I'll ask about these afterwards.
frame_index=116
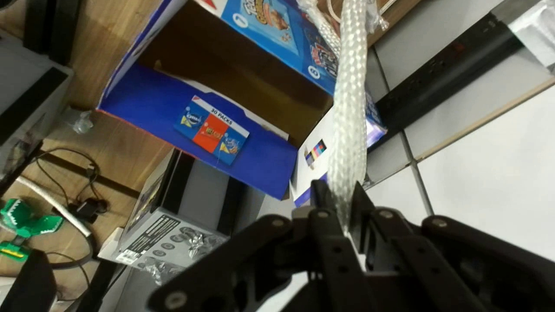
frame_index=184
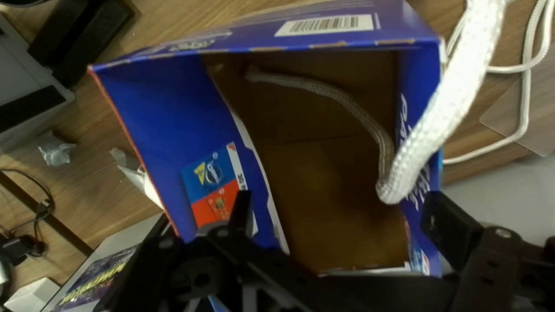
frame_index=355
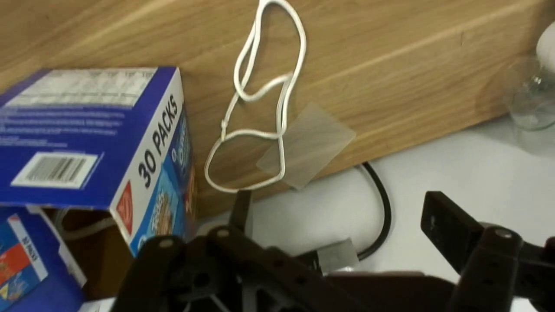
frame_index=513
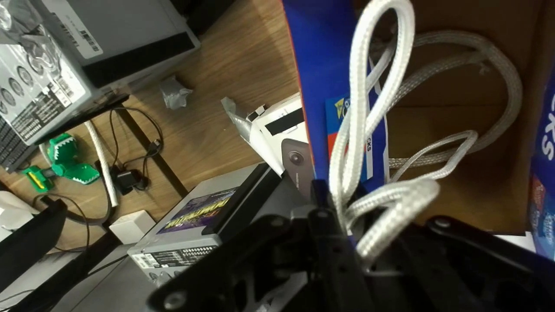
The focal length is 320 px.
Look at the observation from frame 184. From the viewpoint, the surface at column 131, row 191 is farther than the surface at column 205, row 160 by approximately thirty-two centimetres.
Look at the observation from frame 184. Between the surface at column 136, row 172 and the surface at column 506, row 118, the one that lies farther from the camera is the surface at column 136, row 172.
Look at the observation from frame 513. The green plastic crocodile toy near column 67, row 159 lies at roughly eighty-three centimetres from the camera.
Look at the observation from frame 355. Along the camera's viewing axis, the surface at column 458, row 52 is forty-one centimetres out.
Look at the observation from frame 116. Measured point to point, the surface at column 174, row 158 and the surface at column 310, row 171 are thirty centimetres apart.
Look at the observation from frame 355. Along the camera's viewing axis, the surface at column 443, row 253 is fourteen centimetres out.
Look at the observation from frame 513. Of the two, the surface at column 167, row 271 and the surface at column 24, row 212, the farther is the surface at column 24, row 212.
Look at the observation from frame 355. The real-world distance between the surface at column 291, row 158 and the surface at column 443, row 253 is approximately thirty-six centimetres.
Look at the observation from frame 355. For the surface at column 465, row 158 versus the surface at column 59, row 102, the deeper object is the surface at column 465, row 158.
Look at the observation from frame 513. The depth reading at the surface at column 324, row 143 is twenty-four centimetres.
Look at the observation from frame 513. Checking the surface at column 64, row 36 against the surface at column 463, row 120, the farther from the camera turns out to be the surface at column 463, row 120.
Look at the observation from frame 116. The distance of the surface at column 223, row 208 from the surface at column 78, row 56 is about thirty-six centimetres.
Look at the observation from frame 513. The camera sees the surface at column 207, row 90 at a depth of fifty-six centimetres.
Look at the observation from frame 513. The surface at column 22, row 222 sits one hundred seventeen centimetres from the camera.
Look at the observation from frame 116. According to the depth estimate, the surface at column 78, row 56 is fifty-five centimetres from the camera.
